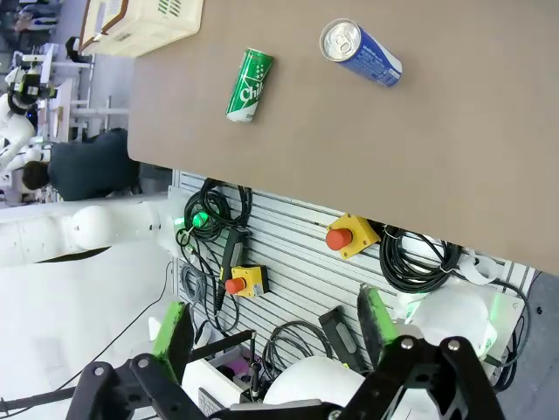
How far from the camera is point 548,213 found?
285mm

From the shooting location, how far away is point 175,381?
88mm

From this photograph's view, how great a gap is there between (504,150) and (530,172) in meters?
0.04

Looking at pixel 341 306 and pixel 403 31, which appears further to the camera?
pixel 341 306

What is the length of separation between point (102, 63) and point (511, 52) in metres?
4.25

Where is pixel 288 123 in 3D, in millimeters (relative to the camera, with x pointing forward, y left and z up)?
(527, -15, 158)

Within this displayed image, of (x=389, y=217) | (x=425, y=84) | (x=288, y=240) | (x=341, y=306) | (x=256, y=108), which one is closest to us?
(x=425, y=84)

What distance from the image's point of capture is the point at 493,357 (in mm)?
429

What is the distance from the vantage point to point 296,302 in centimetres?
74.8

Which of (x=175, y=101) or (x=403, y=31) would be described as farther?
(x=175, y=101)

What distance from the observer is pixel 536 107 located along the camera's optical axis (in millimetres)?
277

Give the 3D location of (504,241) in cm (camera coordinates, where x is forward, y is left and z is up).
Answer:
(32.9, -28.5, -3.2)

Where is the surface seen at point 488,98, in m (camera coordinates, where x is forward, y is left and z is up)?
(0.317, -0.263, 0.148)

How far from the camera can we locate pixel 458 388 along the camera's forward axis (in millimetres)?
78

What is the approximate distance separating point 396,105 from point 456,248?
0.24 meters

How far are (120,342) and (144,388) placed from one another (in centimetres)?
189.2

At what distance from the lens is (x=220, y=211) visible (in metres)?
0.85

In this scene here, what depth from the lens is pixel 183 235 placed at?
2.858 ft

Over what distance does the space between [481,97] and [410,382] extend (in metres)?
0.38

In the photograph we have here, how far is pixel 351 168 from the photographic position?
46.3cm

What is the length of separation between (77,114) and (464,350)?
3123mm

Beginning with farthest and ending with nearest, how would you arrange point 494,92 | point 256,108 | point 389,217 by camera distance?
1. point 256,108
2. point 389,217
3. point 494,92

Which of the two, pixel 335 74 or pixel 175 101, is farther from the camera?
pixel 175 101
